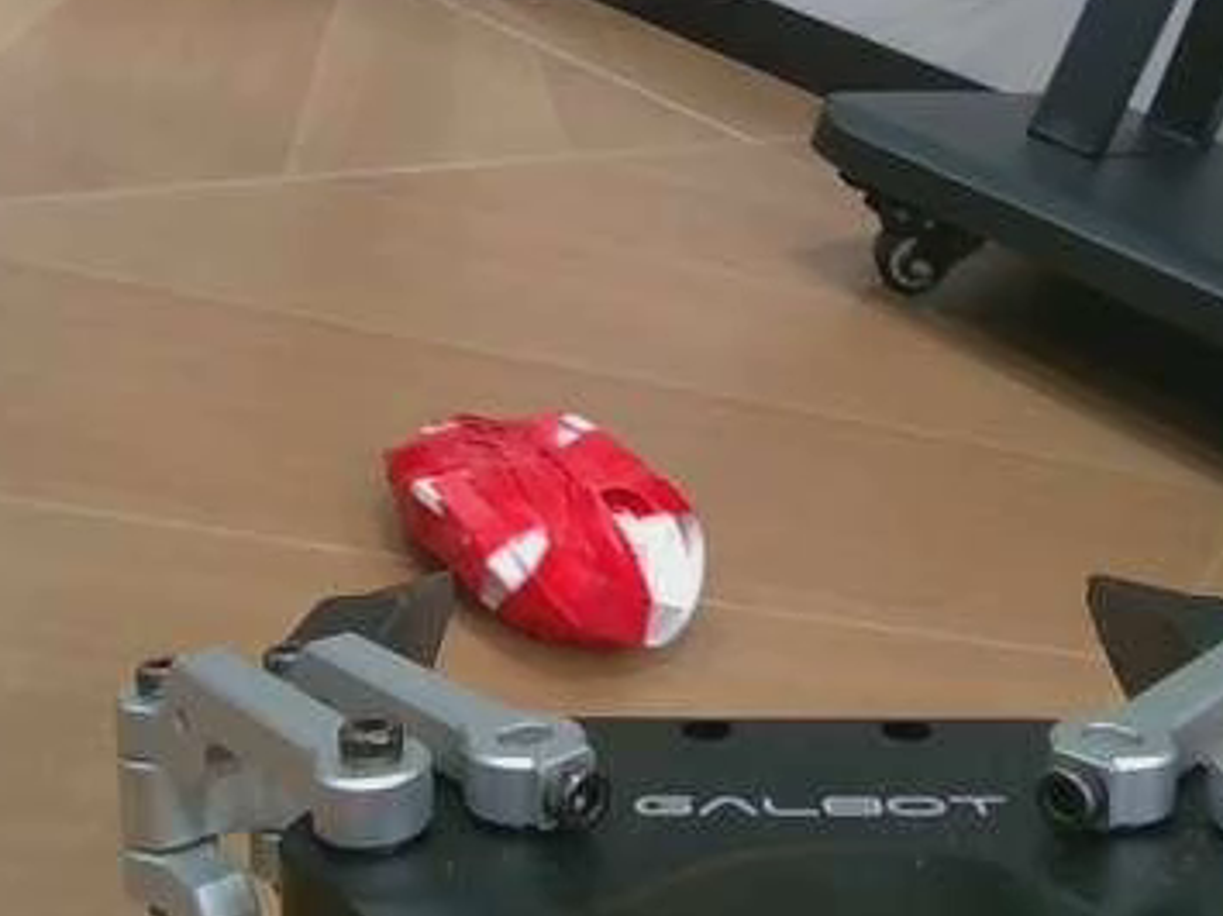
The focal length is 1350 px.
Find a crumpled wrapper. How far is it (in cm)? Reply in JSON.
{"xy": [546, 528], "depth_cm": 32.2}
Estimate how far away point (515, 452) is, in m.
0.34
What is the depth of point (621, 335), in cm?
53.4
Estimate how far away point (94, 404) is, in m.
0.37
